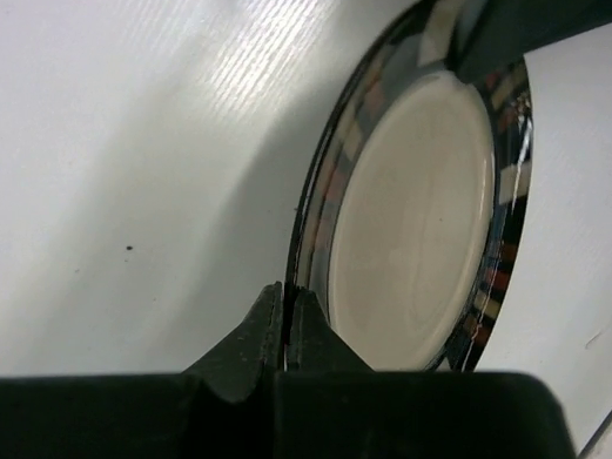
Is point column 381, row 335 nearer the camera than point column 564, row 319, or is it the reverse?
Point column 381, row 335.
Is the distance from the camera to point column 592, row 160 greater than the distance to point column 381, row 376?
Yes.
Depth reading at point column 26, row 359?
10.1 in.
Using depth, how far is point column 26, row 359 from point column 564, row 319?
13.8 in.
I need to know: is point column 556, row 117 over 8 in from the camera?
Yes.
